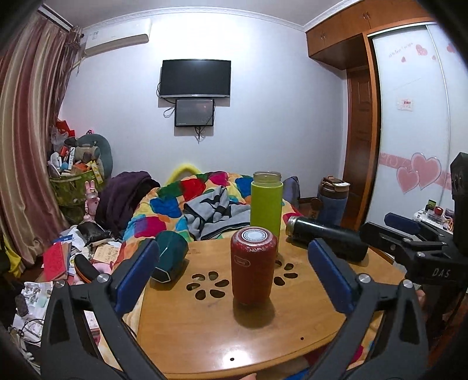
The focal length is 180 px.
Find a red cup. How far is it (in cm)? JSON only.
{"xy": [253, 264], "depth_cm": 20.5}
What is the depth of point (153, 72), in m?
1.49
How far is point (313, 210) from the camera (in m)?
0.42
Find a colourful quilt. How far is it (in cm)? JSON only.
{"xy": [181, 201], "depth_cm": 89.4}
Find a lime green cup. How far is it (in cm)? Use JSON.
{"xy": [266, 204], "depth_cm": 32.6}
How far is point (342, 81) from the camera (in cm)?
201.8
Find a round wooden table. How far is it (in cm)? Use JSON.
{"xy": [263, 330], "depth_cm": 19.5}
